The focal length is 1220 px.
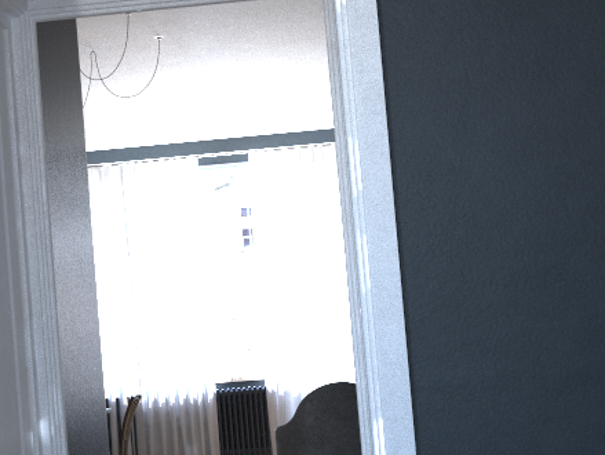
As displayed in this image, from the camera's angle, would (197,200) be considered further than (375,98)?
Yes

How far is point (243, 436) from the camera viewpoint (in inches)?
411

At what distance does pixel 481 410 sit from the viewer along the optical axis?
3.01m

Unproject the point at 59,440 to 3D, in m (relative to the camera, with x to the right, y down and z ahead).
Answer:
(-0.80, 0.70, 3.95)

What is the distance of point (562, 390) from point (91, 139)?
26.6ft

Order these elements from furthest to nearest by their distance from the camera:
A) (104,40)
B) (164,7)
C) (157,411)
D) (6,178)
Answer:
1. (157,411)
2. (104,40)
3. (164,7)
4. (6,178)

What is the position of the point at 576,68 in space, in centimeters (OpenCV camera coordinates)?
(68, -39, 309)

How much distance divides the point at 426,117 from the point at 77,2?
1.52 metres

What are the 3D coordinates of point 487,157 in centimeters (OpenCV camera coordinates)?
(46, -17, 307)

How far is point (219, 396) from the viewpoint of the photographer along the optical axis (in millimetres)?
10499

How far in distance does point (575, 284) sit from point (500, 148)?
38 centimetres

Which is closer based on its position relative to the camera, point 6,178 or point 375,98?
point 375,98

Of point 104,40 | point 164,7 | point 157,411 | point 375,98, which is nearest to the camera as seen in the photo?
point 375,98

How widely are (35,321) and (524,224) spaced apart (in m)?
1.71

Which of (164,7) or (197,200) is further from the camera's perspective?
(197,200)

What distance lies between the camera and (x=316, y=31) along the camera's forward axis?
7.78 metres

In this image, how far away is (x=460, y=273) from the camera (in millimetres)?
3047

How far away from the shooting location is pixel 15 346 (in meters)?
3.78

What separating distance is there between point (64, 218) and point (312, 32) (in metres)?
3.54

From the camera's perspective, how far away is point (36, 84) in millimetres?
4080

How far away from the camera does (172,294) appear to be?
415 inches

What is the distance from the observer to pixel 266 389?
1047 centimetres

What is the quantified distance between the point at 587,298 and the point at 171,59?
5.50 metres
